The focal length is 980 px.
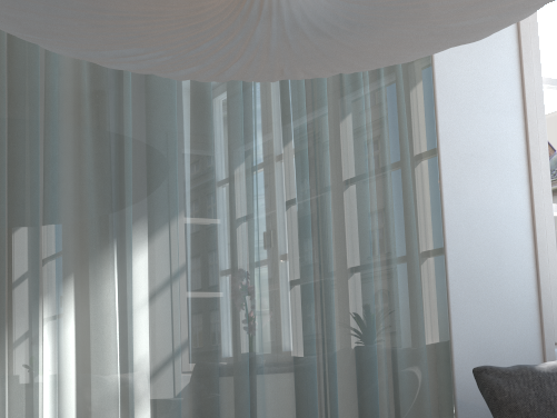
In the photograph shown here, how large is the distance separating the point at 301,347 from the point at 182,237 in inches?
21.7

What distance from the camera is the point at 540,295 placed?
12.5ft

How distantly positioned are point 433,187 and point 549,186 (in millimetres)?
594

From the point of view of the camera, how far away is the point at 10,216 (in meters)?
2.83

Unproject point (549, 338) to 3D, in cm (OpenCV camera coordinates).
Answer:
(105, 50, 381)

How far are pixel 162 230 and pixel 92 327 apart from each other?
382 millimetres

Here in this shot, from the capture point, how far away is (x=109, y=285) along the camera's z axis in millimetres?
2948

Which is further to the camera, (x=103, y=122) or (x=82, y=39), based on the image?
(x=103, y=122)

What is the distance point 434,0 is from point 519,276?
6.75 ft

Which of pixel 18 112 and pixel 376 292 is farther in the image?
pixel 376 292

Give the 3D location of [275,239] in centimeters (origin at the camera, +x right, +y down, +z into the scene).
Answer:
(-1, 10, 327)

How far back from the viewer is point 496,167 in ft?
12.6

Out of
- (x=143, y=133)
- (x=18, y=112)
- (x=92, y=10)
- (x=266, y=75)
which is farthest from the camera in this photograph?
(x=143, y=133)

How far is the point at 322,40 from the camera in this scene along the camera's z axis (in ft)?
7.11

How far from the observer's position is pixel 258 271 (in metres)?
3.22

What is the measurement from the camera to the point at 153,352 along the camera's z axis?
298 cm

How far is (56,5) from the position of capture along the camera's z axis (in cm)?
192

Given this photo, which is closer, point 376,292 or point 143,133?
point 143,133

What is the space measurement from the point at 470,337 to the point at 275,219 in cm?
91

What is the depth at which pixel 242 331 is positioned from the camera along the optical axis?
3.15 m

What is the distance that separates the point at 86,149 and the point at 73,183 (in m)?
0.12

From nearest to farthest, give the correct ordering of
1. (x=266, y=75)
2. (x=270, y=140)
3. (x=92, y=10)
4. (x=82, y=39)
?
(x=92, y=10) < (x=82, y=39) < (x=266, y=75) < (x=270, y=140)

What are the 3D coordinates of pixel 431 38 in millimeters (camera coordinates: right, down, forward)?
(338, -375, 2193)
